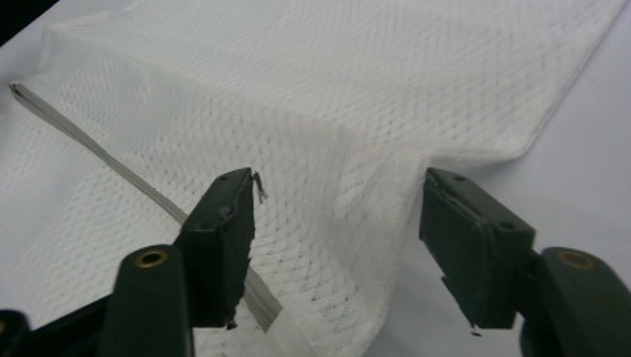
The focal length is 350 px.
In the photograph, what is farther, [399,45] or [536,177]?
[399,45]

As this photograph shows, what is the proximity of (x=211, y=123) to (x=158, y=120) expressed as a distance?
0.05 metres

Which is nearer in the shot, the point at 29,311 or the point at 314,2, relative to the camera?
the point at 29,311

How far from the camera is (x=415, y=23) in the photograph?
23.4cm

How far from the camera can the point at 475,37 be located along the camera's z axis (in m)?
0.22

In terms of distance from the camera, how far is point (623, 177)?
15.8 cm

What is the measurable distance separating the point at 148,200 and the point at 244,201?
0.488ft

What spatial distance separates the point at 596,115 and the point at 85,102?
353 mm

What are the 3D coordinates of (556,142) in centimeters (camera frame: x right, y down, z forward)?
(11.9, -1.8, 17.2)

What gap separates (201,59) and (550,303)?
276 mm

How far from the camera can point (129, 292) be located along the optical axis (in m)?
0.06

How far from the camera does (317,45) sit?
0.821ft

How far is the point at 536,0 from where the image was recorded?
0.22 metres

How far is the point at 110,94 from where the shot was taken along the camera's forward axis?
0.28m

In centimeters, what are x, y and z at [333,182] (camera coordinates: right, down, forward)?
(0.9, 0.2, 18.0)

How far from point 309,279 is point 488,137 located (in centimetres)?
11.8

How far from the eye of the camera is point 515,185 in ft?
0.55

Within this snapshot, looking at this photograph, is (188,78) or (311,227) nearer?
(311,227)

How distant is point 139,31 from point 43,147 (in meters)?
0.13

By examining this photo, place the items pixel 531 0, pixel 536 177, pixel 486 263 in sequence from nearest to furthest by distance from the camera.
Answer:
pixel 486 263, pixel 536 177, pixel 531 0

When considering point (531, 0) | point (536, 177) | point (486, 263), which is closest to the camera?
point (486, 263)

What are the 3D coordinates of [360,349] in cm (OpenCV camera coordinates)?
(1.9, 7.0, 14.2)

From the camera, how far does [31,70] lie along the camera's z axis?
13.22 inches
